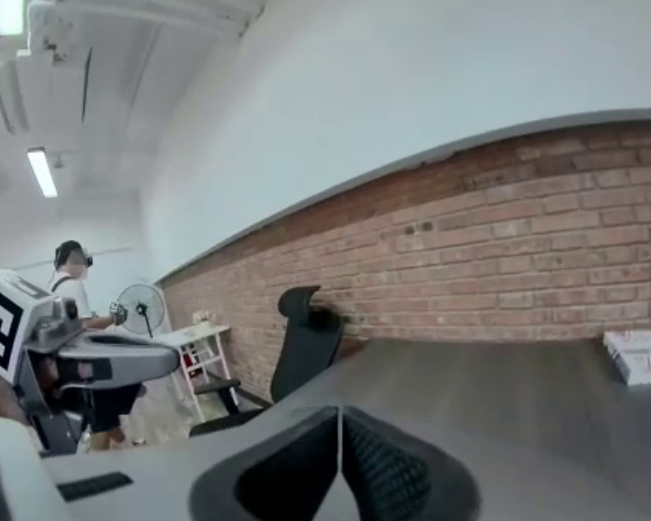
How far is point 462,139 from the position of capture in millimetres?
571

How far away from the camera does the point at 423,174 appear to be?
2.549 ft

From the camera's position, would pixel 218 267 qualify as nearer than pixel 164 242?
Yes

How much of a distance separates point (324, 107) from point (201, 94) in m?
1.42

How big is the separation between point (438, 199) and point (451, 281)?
290 mm

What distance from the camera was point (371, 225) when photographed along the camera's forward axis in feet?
3.08

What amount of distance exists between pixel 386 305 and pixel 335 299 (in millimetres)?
268

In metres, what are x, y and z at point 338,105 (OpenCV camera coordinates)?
(0.043, -0.587, 0.810)

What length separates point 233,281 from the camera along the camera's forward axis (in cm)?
173.4

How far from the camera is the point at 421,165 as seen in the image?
0.78 metres

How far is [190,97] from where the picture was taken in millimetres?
1730

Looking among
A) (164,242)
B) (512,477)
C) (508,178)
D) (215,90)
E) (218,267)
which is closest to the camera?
(512,477)

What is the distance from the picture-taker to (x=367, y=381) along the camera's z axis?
24.54 inches

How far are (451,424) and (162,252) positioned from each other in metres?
3.34

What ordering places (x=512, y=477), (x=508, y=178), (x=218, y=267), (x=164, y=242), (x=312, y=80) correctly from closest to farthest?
1. (x=512, y=477)
2. (x=508, y=178)
3. (x=312, y=80)
4. (x=218, y=267)
5. (x=164, y=242)

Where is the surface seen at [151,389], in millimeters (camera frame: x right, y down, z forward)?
(-2226, 1545, 2287)

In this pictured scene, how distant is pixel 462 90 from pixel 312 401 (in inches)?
38.83

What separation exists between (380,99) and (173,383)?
11.305ft

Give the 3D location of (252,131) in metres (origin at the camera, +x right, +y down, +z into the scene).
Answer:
(-0.391, -0.693, 1.165)

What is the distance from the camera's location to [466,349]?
2.176 ft

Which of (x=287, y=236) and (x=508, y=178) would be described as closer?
(x=508, y=178)

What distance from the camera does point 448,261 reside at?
29.61 inches

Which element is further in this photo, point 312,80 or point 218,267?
point 218,267
